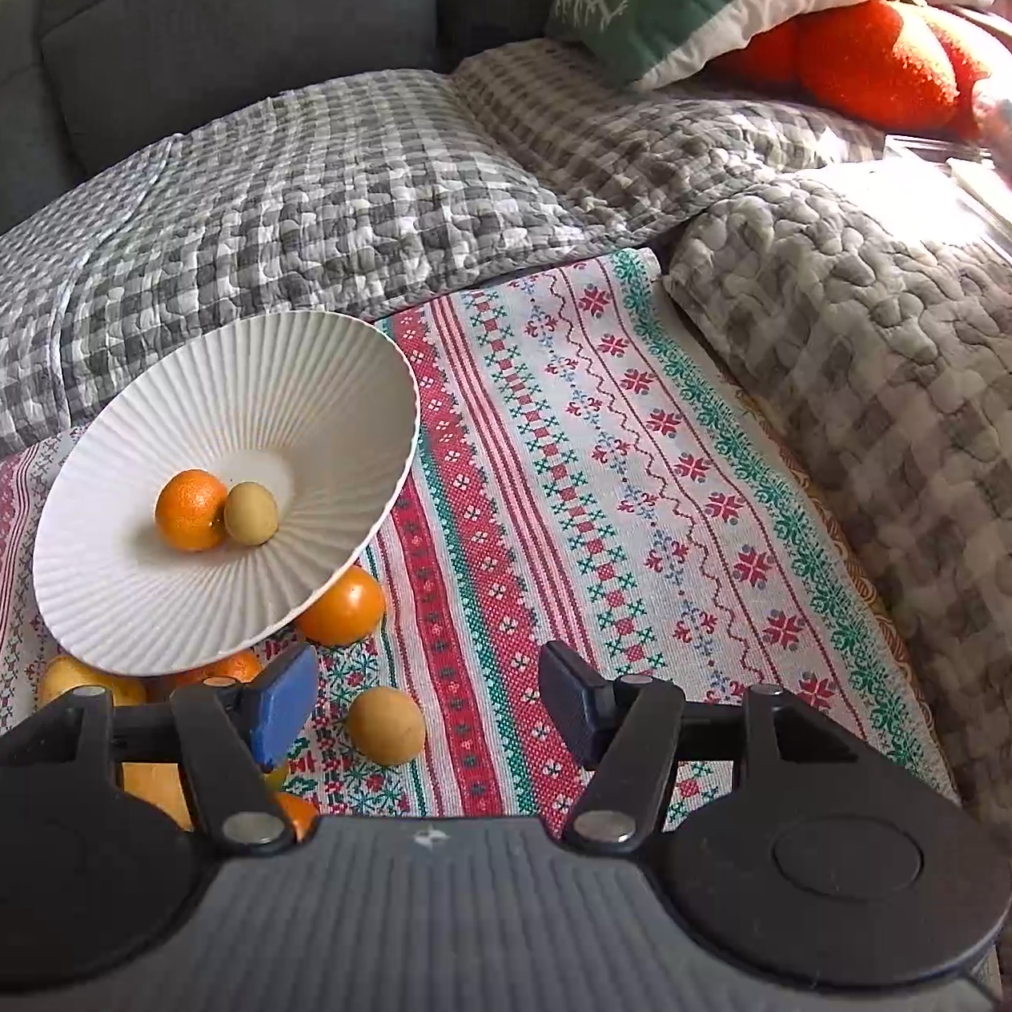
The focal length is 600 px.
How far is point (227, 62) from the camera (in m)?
0.569
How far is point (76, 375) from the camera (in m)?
0.358
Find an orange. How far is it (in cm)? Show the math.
Location: (190, 503)
Endpoints: (188, 551), (192, 469)
Span in the image = √((192 - 188)² + (551 - 469)²) = 82 px
Actual span ≈ 3.8 cm
Distance from the camera = focal length × actual span / span in the image = 600 × 3.8 / 82 = 27.8 cm
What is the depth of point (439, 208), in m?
0.326
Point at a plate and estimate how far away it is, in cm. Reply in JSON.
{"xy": [301, 403], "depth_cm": 29.6}
